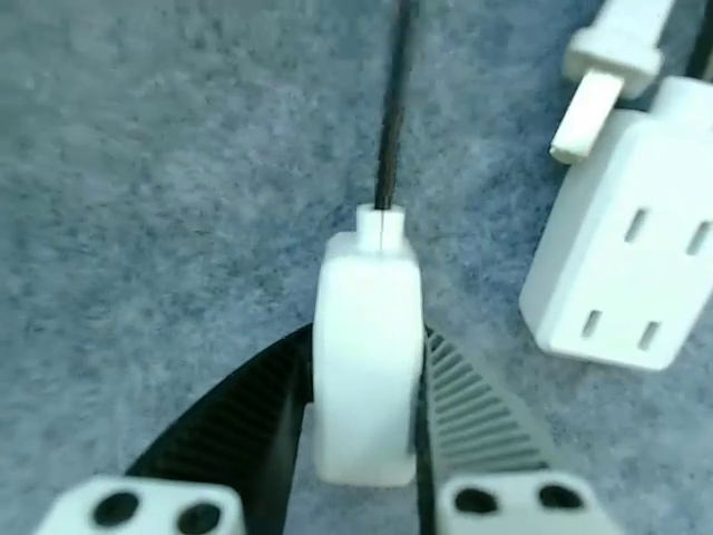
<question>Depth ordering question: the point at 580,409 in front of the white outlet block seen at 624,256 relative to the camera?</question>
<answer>no</answer>
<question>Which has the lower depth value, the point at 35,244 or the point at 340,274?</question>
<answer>the point at 340,274</answer>
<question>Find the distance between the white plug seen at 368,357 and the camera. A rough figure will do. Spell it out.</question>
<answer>four inches</answer>
